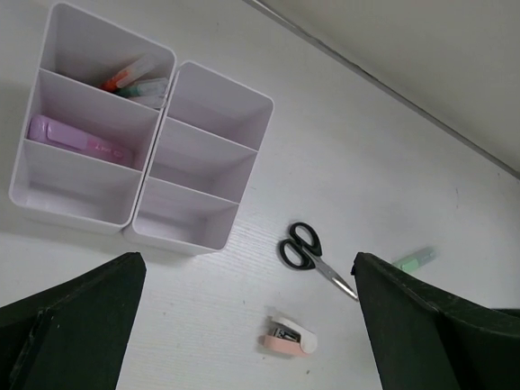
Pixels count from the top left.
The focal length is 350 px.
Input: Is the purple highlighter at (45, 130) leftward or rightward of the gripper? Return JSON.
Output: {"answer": "left"}
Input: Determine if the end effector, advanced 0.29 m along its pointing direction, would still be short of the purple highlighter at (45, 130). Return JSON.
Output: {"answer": false}
